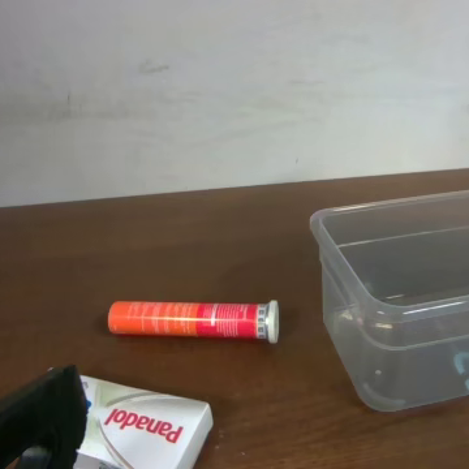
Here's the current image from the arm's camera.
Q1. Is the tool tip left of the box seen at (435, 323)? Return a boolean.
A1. True

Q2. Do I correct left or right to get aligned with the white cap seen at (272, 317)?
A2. Left

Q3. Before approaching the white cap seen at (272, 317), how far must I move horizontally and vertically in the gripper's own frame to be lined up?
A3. Left: 16 mm, down: 133 mm

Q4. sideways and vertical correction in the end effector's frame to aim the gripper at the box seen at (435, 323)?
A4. Right: 82 mm, down: 80 mm

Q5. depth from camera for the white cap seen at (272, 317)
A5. About 335 mm

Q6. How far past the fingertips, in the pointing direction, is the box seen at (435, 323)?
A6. About 125 mm

